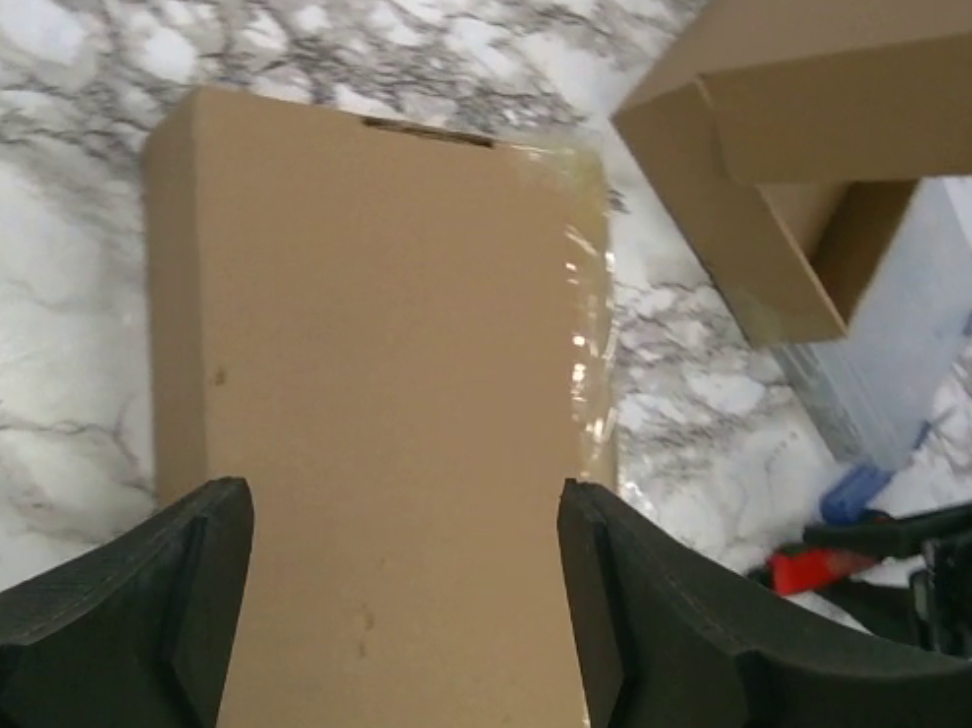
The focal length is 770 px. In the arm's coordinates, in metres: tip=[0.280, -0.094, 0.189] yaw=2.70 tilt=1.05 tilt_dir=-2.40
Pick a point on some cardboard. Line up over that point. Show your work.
Cardboard: at (361, 298)
Spot straight below the gripper: (170, 474)
Gap right in the picture: about 0.050 m
Gap up in the picture: about 0.062 m
Picture right, in the arm's axes = (cos(yaw), sin(yaw)) = (cos(2.70), sin(2.70)) = (-0.904, 0.427)
Picture up, in the arm's axes = (-sin(yaw), cos(yaw)) = (-0.427, -0.904)
Move = gap right * picture right + gap up * picture up = 0.050 * (-0.904, 0.427) + 0.062 * (-0.427, -0.904) = (-0.072, -0.035) m
New position = tip + move = (0.280, -0.094) + (-0.072, -0.035) = (0.208, -0.129) m
Distance to move = sqrt((-0.072)^2 + (-0.035)^2) = 0.080 m
Already lined up (within 0.02 m)? 0.080 >= 0.02, so no
